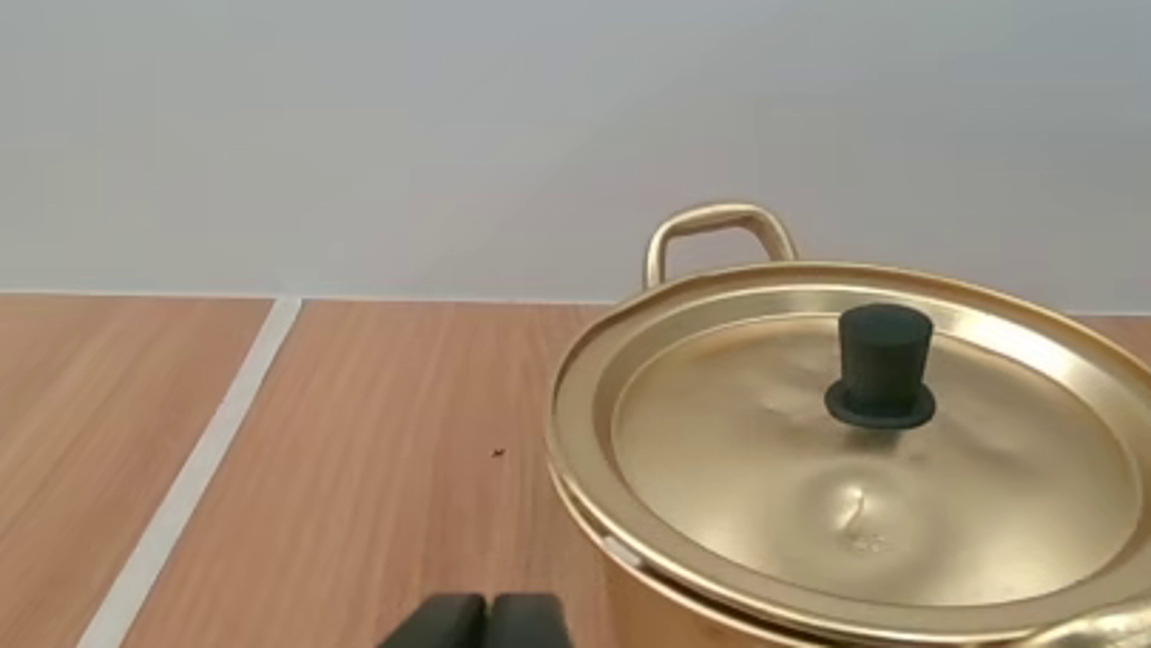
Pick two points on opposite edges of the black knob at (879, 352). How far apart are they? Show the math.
Actual size ≈ 3.2 cm
Edges: (879, 302), (879, 427)
Apparent size = 427 - 302 = 125 px
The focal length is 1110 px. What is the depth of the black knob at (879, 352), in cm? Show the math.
Depth = focal length * actual size / apparent size = 1110 * 3.2 / 125 = 28.4 cm
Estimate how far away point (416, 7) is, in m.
0.434
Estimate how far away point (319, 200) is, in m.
0.479
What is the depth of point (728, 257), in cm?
48.7
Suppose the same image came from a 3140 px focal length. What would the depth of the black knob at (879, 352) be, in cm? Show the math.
Depth = focal length * actual size / apparent size = 3140 * 3.2 / 125 = 80.4 cm
